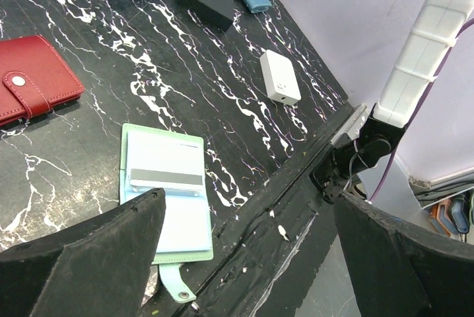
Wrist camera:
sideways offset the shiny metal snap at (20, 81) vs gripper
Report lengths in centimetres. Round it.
Left by 21 cm

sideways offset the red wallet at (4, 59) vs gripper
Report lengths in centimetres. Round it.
Left by 23 cm

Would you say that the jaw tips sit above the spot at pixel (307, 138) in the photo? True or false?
False

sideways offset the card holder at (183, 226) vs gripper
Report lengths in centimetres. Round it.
Left by 8 cm

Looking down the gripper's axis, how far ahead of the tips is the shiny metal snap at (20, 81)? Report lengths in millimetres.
141 mm

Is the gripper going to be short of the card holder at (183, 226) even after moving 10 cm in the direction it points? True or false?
False

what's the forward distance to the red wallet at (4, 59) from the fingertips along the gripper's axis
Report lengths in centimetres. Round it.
16 cm

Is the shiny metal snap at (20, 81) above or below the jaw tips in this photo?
Above

